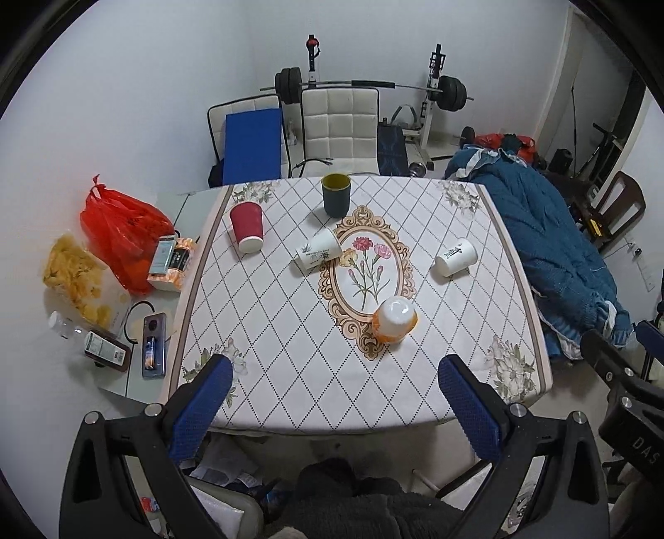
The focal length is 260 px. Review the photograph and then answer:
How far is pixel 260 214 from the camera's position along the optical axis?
2.003 ft

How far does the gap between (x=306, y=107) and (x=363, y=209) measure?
82.0 centimetres

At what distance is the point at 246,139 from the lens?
1.061m

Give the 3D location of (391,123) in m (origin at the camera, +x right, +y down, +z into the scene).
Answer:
(0.553, -1.520, 2.059)

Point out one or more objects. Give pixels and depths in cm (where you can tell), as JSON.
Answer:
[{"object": "blue quilt", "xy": [552, 248]}, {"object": "red bag", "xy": [120, 231], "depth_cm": 46.6}, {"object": "dark green cup", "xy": [336, 194], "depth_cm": 58.7}, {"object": "red cup", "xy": [247, 227], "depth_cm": 57.1}, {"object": "phone", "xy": [153, 346], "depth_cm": 46.8}, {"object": "table", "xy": [290, 314], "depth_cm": 52.8}]

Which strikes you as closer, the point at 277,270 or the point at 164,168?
the point at 277,270

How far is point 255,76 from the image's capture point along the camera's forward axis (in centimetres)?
151.4

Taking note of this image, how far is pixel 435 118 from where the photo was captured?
201.5 cm

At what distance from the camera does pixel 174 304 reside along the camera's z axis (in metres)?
0.545

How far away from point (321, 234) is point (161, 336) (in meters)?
0.449

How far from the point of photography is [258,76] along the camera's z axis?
5.190ft

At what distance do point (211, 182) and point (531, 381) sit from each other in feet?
5.017

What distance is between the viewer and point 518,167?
4.395 ft

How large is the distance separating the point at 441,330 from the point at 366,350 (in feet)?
0.550

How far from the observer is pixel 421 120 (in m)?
1.910

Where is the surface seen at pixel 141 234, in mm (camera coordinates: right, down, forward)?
(-507, -125, 521)

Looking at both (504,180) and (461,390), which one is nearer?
(461,390)

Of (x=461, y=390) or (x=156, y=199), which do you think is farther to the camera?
(x=156, y=199)
